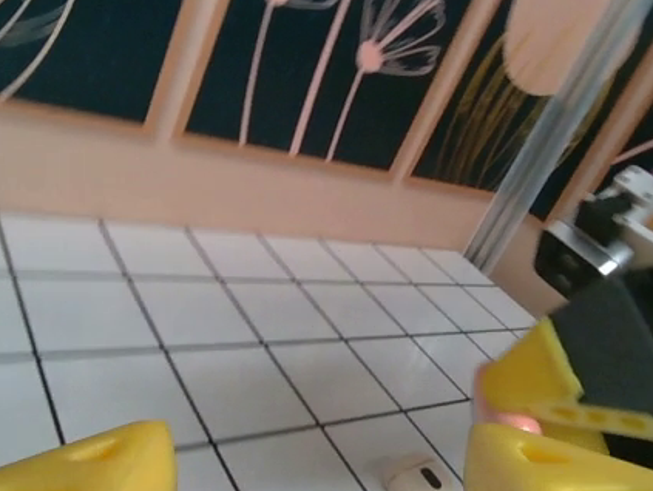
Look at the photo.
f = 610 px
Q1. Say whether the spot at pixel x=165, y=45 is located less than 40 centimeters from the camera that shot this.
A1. No.

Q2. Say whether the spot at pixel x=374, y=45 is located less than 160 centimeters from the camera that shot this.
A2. Yes.

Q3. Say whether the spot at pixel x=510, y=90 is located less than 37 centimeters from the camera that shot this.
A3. No.

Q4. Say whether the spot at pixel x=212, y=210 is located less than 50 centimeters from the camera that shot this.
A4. No.

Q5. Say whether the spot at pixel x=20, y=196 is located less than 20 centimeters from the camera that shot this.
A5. No.

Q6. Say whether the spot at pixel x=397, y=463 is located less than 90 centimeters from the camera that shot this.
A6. Yes.

